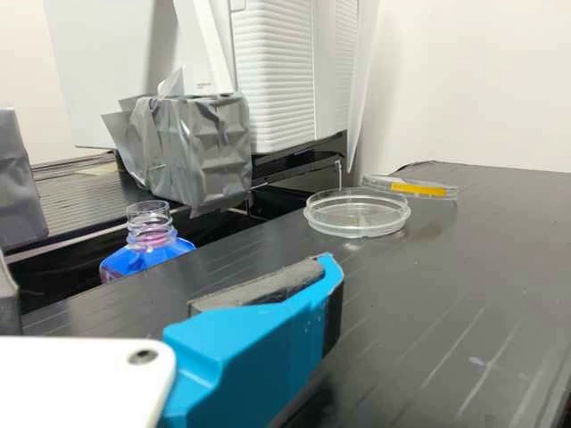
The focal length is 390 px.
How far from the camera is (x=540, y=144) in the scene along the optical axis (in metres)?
0.588

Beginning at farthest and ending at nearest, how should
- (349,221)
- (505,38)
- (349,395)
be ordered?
(505,38) → (349,221) → (349,395)

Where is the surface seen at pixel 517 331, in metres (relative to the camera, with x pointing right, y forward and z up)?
(0.113, 0.193, -0.057)

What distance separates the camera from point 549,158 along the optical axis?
0.584 m

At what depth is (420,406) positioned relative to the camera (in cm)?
15.2

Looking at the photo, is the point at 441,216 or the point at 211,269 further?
the point at 441,216

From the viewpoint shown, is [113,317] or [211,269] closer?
[113,317]

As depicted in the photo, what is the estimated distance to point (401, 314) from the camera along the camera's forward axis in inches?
8.34

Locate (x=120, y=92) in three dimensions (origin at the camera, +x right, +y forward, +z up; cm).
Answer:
(-23.6, 56.5, 17.6)

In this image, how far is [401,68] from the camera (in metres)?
0.684

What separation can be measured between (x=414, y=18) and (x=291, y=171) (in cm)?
33.4

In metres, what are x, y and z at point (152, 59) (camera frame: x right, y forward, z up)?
(-0.175, 0.517, 0.204)

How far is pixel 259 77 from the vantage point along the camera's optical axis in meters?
0.458

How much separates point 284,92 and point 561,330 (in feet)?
1.288

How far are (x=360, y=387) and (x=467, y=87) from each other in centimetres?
60.4

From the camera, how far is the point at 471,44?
2.017 ft

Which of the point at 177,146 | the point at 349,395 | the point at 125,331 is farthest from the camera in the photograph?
the point at 177,146

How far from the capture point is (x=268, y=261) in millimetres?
287

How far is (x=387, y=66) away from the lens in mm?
697

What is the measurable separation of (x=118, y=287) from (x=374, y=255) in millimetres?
179

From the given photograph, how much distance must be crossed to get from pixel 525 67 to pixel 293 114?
0.356 metres

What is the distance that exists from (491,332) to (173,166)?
34.5 centimetres

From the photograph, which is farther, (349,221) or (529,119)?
(529,119)
